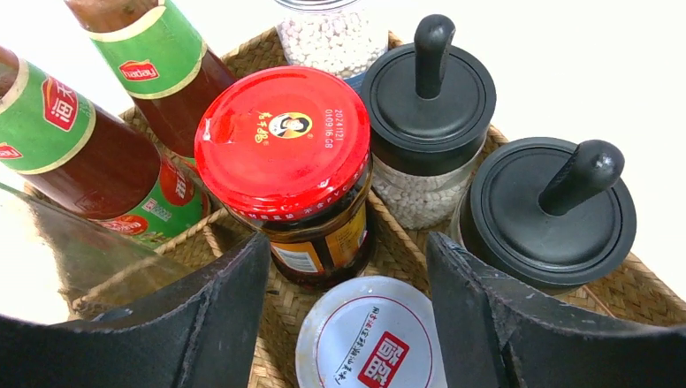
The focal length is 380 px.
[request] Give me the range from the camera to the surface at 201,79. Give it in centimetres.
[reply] 17.2 cm from the camera.
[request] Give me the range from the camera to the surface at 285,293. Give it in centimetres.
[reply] 25.4 cm from the camera.
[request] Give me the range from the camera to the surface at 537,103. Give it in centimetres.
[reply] 29.0 cm from the camera.
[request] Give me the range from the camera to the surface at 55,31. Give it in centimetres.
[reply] 38.0 cm from the camera.
